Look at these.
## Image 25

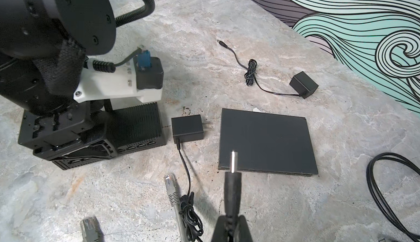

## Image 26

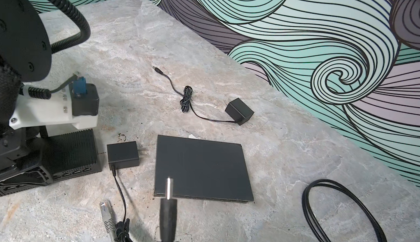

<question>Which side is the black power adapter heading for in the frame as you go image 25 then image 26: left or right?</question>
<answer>Left</answer>
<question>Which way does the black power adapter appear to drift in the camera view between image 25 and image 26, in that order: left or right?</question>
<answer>Left</answer>
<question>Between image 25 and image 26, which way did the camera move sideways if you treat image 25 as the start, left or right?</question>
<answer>Right</answer>
